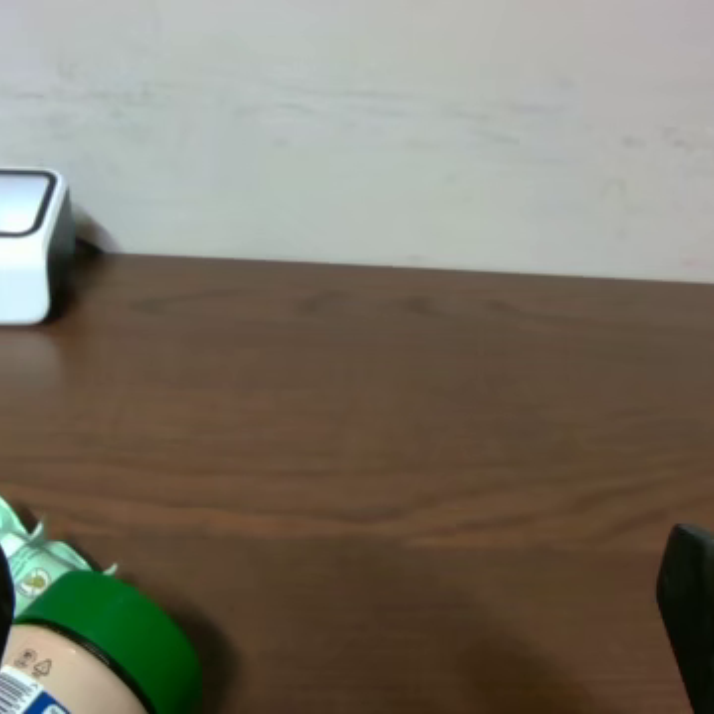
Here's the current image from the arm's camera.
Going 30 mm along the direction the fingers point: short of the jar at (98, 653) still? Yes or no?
Yes
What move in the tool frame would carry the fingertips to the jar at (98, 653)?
It's 69 mm left, 93 mm down and 67 mm forward.
